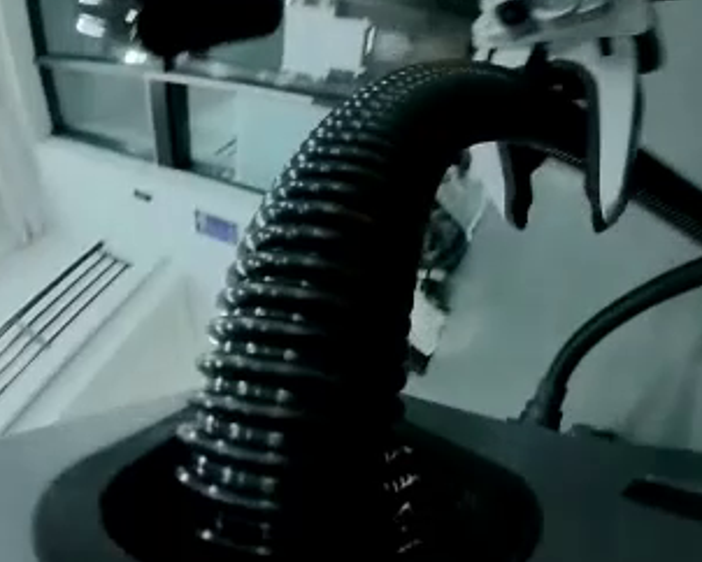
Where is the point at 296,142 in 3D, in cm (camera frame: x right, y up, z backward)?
(-41.2, 109.3, -262.3)

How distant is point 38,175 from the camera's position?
10.283 ft

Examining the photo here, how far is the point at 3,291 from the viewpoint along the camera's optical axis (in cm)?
286.0

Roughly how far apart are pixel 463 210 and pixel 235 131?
76.31 inches

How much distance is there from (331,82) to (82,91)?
283.1 centimetres

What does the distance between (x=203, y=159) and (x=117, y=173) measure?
35.14 inches

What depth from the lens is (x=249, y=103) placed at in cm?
244.7

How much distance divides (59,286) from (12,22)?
298.8 centimetres

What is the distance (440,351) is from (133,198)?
3.036m

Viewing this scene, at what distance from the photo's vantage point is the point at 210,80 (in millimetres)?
2249

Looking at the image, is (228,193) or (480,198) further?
(228,193)

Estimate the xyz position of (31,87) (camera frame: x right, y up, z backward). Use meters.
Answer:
(-3.468, 2.050, -2.499)

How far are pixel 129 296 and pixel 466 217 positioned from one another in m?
3.040

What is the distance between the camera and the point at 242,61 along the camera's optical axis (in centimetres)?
218.6

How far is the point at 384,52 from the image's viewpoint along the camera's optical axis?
1.992 meters

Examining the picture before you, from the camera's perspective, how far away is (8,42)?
6.532ft

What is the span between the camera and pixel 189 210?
2904 millimetres

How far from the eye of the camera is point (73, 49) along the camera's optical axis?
2.375m

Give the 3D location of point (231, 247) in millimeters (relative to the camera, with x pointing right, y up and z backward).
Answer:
(-1085, 292, -3082)

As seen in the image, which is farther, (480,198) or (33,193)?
(33,193)
